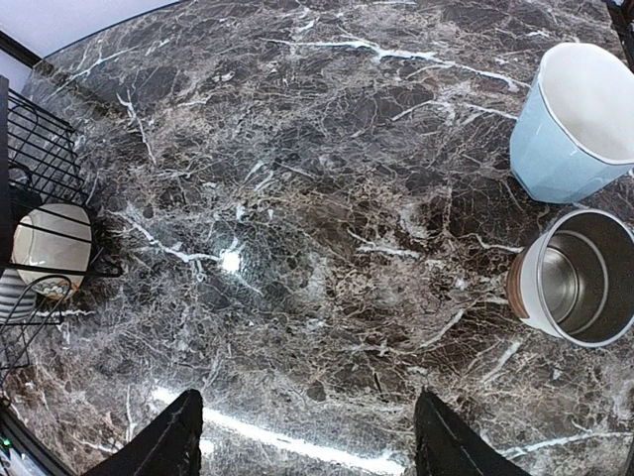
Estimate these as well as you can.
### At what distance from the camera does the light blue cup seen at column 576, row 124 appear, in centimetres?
Close to 19.4cm.

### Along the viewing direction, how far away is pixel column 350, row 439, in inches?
Close to 9.3in.

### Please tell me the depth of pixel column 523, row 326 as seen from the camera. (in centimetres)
About 21.7cm.

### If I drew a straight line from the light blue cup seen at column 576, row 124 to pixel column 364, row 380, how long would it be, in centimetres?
Approximately 26.0cm.

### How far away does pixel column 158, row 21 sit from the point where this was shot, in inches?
Looks like 16.5in.

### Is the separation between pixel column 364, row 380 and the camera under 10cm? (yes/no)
No.

